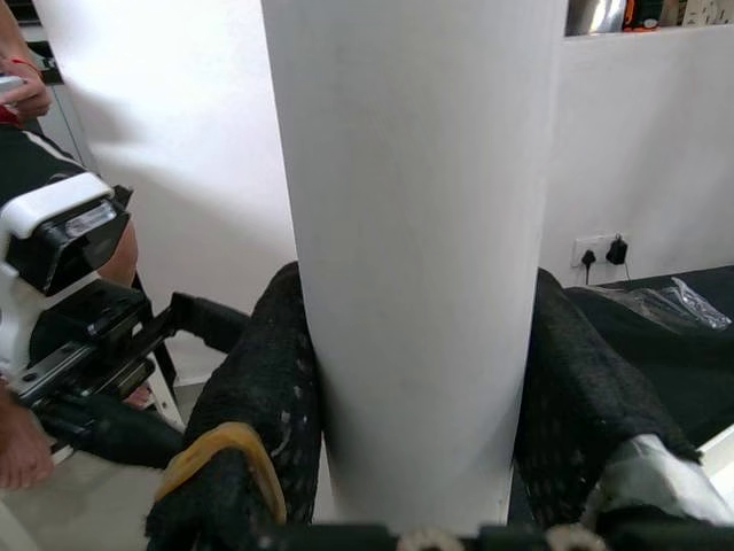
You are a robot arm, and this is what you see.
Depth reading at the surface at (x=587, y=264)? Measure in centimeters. 100.6 cm
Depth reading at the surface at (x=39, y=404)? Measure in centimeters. 19.5 cm
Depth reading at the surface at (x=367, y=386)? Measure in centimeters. 6.6 cm
